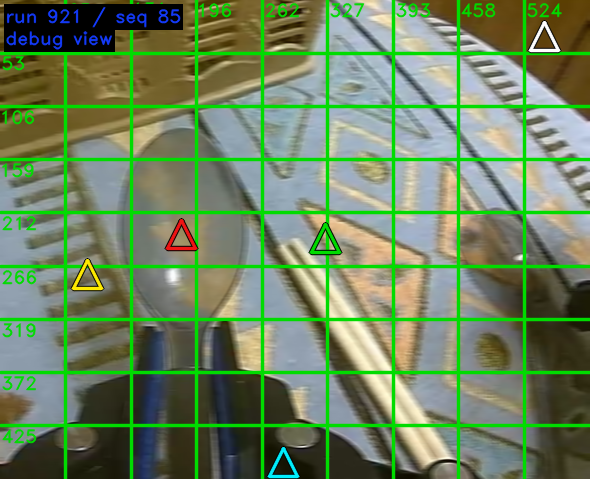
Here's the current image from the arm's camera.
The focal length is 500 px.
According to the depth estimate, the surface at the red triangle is 12.6 cm from the camera.
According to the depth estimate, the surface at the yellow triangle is 17.6 cm from the camera.
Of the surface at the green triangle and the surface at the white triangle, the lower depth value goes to the surface at the green triangle.
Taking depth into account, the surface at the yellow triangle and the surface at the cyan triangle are 12.6 cm apart.
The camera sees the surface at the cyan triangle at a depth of 7.9 cm.
